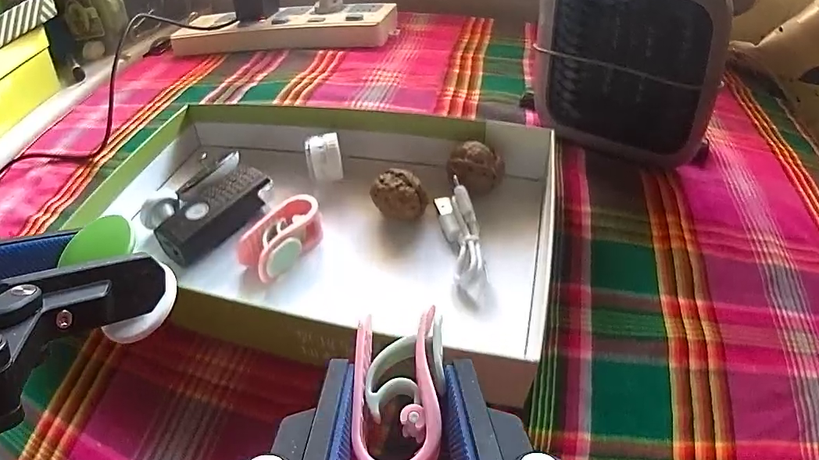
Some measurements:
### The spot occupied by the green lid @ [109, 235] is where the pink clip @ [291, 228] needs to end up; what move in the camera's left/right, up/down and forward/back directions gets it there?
Left 0.042 m / down 0.006 m / back 0.090 m.

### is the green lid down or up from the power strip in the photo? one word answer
Down.

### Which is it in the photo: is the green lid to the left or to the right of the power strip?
Left.

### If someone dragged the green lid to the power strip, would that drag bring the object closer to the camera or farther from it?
Farther.

